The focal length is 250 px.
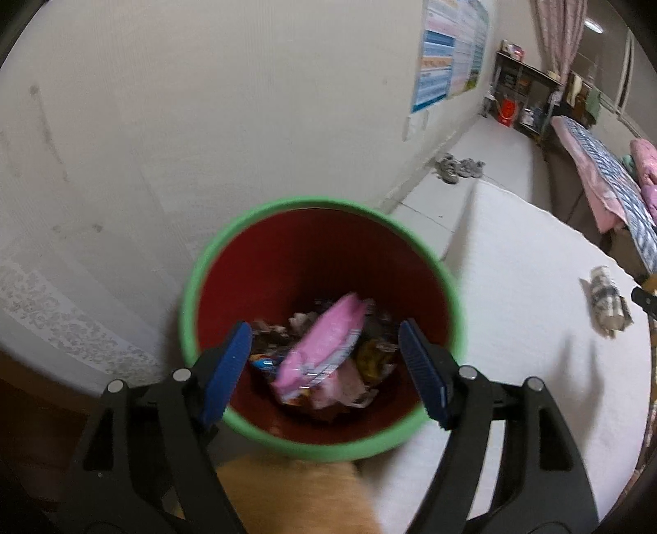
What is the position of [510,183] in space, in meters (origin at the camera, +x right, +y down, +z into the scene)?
(1.065, -0.437, 1.140)

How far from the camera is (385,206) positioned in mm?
877

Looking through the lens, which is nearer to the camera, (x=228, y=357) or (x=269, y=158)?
(x=228, y=357)

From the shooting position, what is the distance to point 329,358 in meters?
0.252

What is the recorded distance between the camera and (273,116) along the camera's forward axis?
0.313 metres

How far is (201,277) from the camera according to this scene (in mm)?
207

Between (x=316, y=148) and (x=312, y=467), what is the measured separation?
1.498 ft

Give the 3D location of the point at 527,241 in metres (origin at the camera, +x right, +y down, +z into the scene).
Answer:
(0.283, -0.024, 0.274)

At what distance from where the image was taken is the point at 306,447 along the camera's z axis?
13.0 cm

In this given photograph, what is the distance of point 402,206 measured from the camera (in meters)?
0.966

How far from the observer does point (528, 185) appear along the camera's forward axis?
1.150 metres

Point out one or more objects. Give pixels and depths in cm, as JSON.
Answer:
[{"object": "dark yellow wrapper", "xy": [369, 358], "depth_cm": 30.8}, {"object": "white mat", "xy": [512, 309], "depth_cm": 21.7}, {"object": "pale wall", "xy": [205, 102], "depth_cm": 22.3}]

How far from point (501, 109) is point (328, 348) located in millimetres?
2727

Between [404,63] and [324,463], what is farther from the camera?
[404,63]

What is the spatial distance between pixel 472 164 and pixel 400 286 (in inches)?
45.60

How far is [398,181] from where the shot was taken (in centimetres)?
87.9

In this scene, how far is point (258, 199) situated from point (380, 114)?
0.370 metres

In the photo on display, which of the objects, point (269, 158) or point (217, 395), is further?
point (269, 158)
